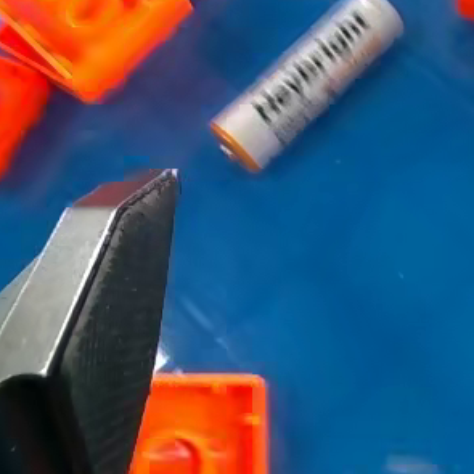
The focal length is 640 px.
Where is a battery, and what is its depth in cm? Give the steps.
Position in the image: (306, 100)
Edges: (228, 154), (386, 1)
Apparent size = √((386 - 228)² + (154 - 1)²) = 220 px
Actual size ≈ 5.0 cm
Depth = focal length × actual size / apparent size = 640 × 5.0 / 220 = 14.5 cm
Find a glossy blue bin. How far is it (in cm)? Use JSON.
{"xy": [439, 299], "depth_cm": 12.4}
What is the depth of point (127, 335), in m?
0.072
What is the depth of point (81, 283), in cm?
6.6
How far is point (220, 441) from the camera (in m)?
0.113
